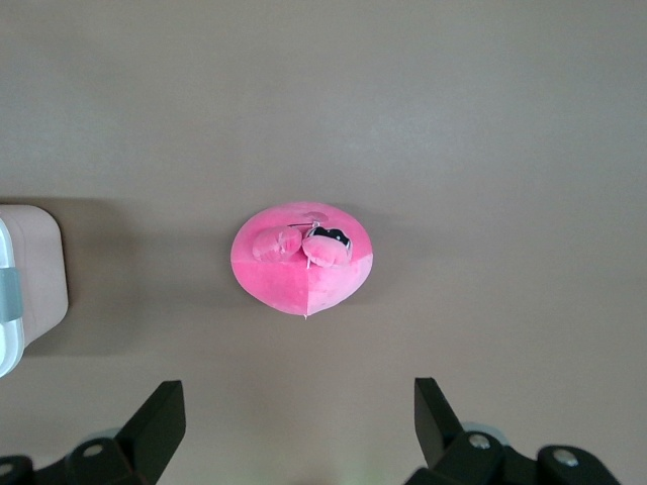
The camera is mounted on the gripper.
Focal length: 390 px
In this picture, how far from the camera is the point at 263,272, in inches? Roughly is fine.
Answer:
The camera is 18 inches from the point at 263,272.
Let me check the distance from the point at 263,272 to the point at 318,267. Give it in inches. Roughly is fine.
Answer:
~3 inches
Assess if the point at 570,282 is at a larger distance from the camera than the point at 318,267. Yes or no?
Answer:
Yes
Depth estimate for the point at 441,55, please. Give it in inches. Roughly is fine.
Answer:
The depth is 22 inches.
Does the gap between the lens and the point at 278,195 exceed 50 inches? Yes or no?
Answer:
No
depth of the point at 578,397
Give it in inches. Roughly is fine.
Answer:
Estimated at 26 inches.
